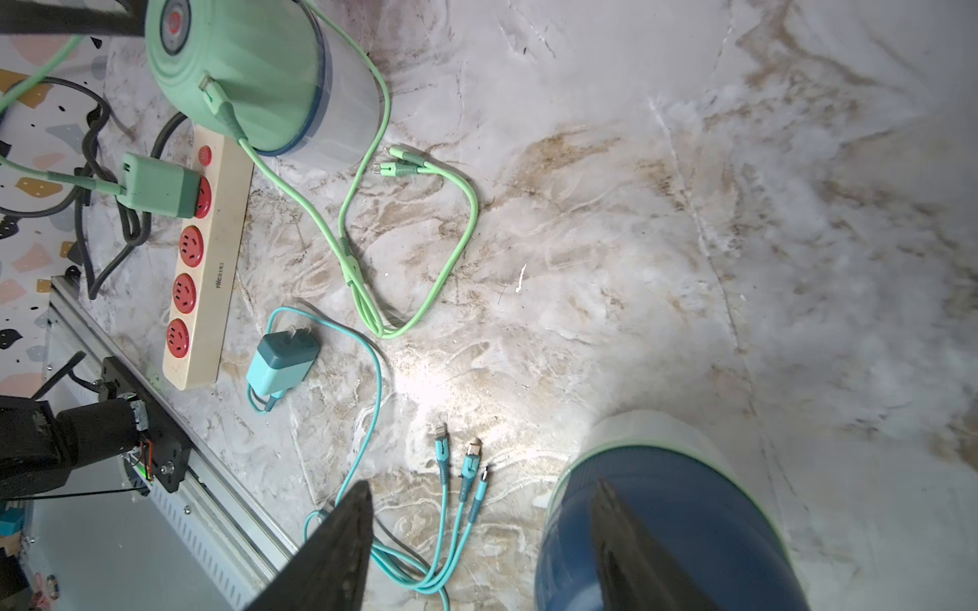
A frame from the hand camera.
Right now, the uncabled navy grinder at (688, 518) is 6.3 centimetres from the gripper tips.
